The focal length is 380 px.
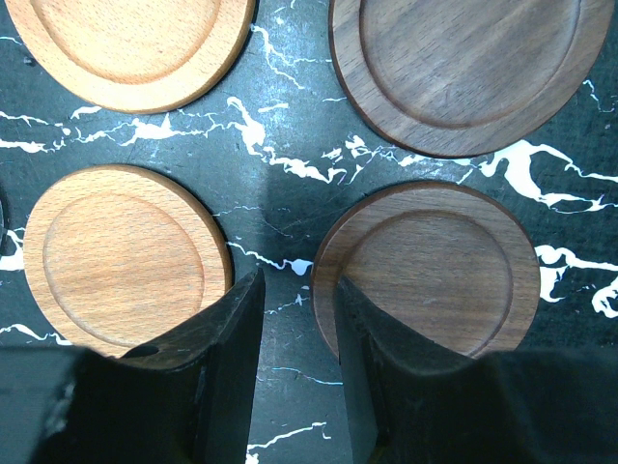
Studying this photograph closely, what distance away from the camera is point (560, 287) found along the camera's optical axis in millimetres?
151

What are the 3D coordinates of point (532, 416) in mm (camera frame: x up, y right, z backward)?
(-15, 19, -30)

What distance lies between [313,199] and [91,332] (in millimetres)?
115

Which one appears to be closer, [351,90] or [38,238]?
[351,90]

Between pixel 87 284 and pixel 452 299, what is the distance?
0.499ft

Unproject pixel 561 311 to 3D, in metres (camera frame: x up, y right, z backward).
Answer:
(-0.032, 0.107, -0.154)

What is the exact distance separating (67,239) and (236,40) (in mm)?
105

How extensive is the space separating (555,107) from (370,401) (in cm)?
12.0

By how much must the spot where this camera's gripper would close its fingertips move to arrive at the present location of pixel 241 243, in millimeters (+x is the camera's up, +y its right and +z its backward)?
(15, -23, -8)

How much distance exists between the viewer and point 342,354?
0.368 ft

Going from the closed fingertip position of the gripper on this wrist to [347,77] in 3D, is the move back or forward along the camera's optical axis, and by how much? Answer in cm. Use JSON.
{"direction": "back", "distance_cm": 2.0}

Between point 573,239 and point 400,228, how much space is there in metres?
0.07

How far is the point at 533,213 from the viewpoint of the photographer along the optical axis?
14.4 cm

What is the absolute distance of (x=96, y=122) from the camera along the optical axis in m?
0.15

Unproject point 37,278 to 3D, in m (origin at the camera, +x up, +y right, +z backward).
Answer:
(-0.019, -0.114, -0.161)

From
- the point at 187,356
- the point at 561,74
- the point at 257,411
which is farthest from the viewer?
the point at 257,411

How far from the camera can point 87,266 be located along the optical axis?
159 mm

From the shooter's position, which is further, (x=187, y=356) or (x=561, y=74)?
(x=561, y=74)

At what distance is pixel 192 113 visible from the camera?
144 mm

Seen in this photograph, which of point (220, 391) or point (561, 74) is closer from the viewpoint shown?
point (220, 391)

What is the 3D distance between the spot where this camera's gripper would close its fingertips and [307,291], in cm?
1.3

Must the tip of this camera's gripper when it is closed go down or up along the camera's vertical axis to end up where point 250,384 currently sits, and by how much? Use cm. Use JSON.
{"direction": "down", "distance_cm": 2.6}

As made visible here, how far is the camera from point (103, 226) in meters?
0.15

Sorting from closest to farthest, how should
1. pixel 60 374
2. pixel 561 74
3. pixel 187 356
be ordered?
pixel 60 374, pixel 187 356, pixel 561 74

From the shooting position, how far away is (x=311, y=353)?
0.554 ft

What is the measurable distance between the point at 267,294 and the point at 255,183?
0.05 metres

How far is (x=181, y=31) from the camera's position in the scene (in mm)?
130
